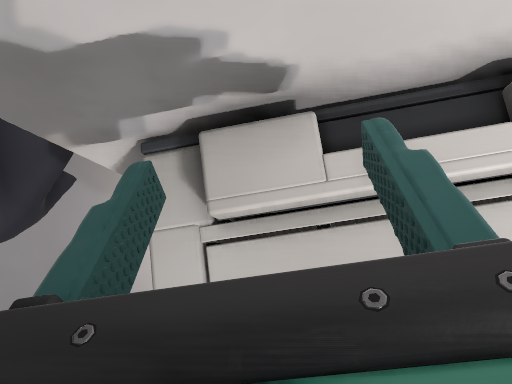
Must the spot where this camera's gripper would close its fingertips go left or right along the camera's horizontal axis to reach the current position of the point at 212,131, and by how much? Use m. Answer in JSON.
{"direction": "left", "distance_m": 0.026}

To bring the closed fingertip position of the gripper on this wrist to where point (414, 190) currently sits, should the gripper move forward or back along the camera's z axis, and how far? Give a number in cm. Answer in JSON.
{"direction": "back", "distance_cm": 5.3}

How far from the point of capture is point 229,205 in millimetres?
201

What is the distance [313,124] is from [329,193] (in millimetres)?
40

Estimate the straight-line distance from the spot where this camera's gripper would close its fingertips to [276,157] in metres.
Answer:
0.052

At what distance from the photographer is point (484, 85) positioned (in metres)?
0.218

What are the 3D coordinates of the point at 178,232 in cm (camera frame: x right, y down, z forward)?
(-4.8, 2.5, 22.7)

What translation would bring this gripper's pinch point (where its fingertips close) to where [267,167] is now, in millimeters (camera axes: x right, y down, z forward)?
(6, -1, 50)

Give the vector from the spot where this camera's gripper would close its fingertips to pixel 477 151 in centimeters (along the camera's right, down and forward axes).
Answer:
(11.4, -0.8, 3.6)

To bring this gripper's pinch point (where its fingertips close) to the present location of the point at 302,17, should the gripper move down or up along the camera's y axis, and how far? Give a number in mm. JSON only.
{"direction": "up", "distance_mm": 58}

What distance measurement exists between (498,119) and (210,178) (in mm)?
171

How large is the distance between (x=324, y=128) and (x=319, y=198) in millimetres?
52

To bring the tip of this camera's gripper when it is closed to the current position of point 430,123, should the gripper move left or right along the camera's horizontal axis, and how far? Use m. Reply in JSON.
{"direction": "right", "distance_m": 0.104}

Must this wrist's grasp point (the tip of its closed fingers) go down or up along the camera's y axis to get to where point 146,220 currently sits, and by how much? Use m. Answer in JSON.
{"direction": "down", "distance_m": 0.023}

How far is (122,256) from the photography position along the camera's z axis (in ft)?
0.383

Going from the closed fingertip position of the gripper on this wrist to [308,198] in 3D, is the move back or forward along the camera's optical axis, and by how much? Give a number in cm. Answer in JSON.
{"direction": "forward", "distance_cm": 4.5}

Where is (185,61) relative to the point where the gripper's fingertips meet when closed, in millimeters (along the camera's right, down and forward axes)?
(-33, -47, 14)

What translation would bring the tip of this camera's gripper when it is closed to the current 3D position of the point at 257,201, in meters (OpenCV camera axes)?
(0.000, 0.018, 0.047)

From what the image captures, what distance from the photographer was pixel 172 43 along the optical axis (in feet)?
0.499

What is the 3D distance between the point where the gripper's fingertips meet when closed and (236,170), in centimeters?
5.3
